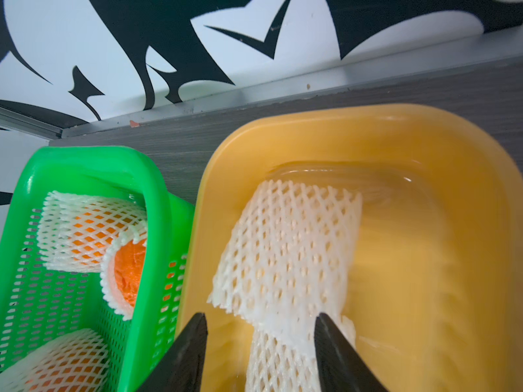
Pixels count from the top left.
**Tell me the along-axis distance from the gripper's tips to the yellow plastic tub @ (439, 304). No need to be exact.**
3 cm

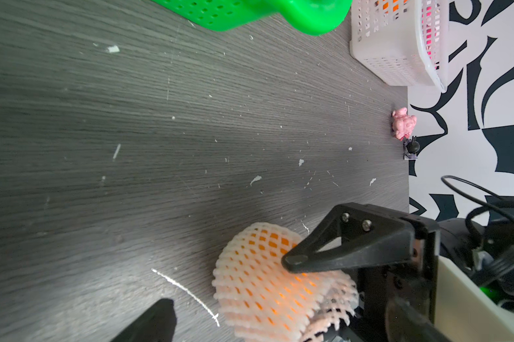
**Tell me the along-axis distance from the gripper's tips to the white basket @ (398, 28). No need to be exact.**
28 cm

